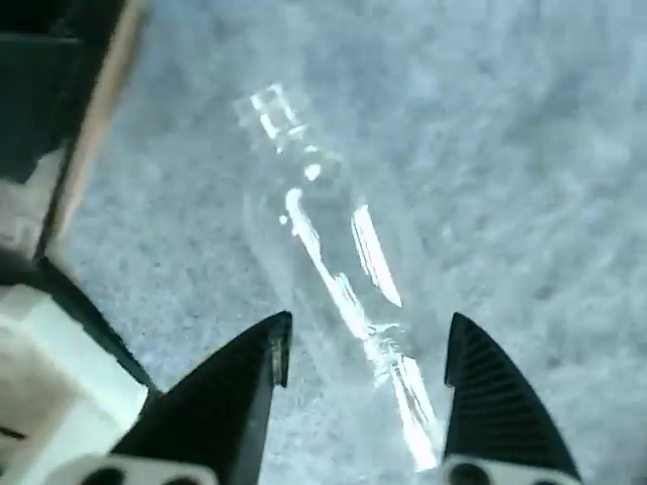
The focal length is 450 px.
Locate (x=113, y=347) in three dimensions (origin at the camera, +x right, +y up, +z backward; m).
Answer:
(-0.076, -0.036, -0.156)

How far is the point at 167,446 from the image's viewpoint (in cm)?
8.1

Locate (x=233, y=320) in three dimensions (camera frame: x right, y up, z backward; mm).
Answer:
(-34, -25, -149)

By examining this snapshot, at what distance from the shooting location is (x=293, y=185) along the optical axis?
0.433 feet

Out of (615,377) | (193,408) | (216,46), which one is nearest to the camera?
(193,408)

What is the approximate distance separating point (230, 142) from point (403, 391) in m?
0.10

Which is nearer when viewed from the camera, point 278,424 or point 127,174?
point 127,174

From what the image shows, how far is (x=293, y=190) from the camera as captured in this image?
133 mm

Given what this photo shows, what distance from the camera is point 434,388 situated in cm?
16.2

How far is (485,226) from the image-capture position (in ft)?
0.44

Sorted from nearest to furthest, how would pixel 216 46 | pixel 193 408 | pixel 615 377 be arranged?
pixel 193 408
pixel 216 46
pixel 615 377

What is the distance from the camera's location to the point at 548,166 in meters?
0.13

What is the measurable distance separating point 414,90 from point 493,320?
0.254ft

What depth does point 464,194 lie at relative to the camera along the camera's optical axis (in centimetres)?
13.1

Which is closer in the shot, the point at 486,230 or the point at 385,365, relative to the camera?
the point at 486,230

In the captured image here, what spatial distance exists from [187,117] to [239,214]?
0.099 ft

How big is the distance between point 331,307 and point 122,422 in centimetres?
8.2

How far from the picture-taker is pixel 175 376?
0.16 meters

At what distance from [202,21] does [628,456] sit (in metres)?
0.21

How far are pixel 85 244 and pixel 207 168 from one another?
0.05 m

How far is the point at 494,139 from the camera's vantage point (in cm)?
12.5

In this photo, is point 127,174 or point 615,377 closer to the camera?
point 127,174

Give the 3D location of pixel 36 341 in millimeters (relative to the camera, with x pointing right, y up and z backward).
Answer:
(-91, -30, -139)
